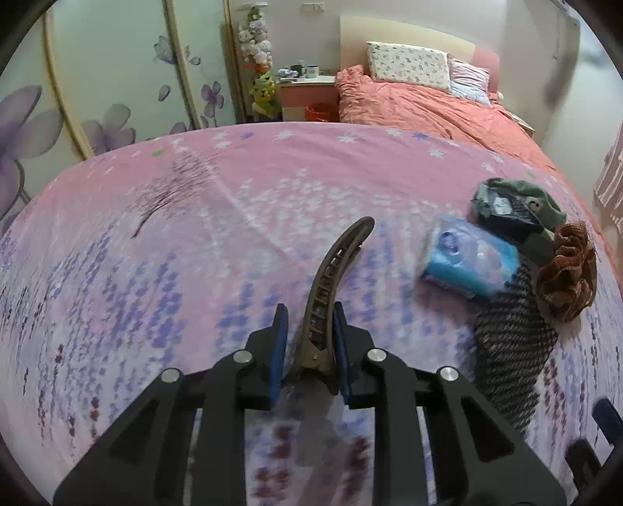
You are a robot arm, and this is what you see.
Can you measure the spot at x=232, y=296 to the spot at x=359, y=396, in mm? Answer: 102
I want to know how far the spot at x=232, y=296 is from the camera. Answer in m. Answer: 0.142
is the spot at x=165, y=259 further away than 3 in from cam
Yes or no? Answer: yes
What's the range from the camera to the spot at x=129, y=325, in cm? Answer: 12.7
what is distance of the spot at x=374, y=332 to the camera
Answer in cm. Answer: 12.6
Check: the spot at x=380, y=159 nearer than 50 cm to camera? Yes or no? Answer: yes
